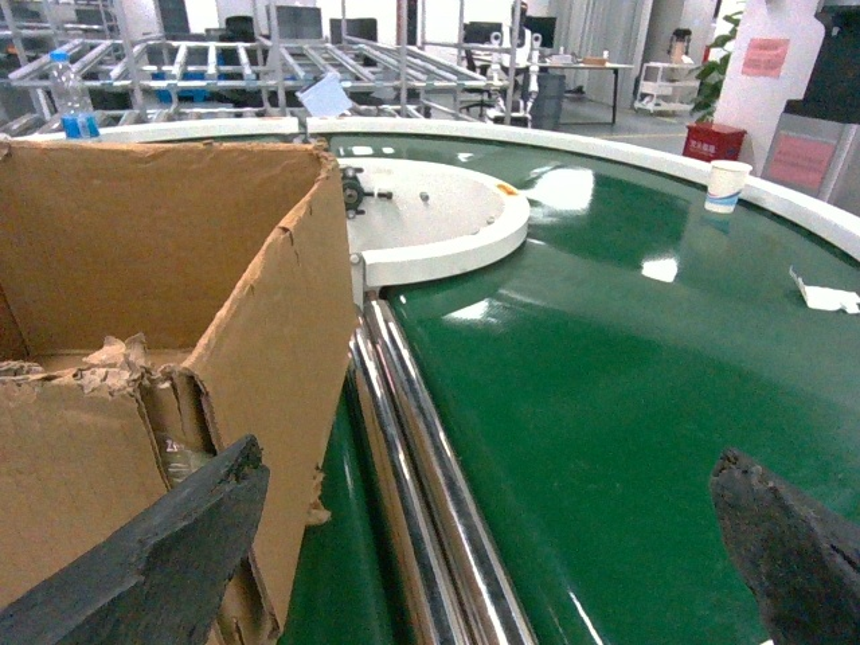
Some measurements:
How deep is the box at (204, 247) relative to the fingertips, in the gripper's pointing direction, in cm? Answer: 35.9
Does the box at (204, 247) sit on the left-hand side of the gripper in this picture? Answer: Yes.
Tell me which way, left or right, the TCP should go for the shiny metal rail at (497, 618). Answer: right
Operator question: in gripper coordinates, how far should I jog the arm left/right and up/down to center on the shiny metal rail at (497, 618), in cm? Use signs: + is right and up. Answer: 2.3, -22.3
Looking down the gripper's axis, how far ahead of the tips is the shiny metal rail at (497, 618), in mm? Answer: 106
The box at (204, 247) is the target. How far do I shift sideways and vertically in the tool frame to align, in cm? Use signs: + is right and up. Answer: -21.7, -9.7
